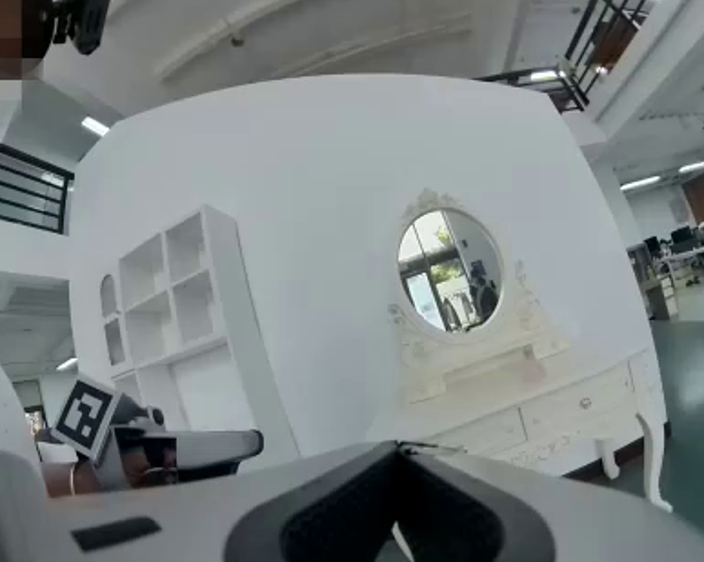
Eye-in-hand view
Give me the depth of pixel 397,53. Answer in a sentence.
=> The range from the camera to pixel 397,53 is 127.6 in.
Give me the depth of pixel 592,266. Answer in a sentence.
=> The range from the camera to pixel 592,266 is 38.7 in.
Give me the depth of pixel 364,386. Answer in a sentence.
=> The range from the camera to pixel 364,386 is 47.5 in.
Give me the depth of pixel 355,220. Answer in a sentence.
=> The range from the camera to pixel 355,220 is 51.5 in.
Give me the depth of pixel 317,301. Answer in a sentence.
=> The range from the camera to pixel 317,301 is 52.0 in.
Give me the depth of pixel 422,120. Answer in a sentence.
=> The range from the camera to pixel 422,120 is 50.4 in.
